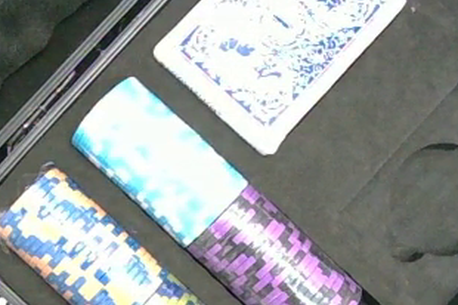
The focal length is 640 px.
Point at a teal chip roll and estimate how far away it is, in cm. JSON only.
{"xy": [152, 154], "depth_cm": 26.5}
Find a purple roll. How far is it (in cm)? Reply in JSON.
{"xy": [253, 247], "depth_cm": 26.0}
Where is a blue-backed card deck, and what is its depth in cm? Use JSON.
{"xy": [300, 6], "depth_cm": 27.0}
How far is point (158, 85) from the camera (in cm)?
27.7
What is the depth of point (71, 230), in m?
0.261
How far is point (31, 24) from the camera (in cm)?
27.2
